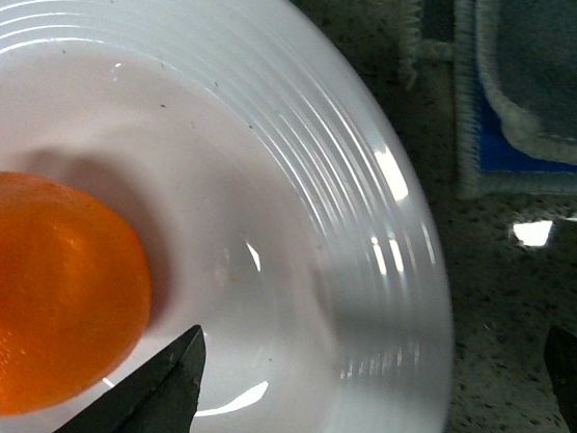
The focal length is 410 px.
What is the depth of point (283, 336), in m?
0.134
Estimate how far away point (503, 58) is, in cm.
9.5
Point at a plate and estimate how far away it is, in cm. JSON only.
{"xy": [342, 387], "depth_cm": 11.5}
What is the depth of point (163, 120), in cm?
12.2
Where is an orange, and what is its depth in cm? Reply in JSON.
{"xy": [75, 275], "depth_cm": 11.1}
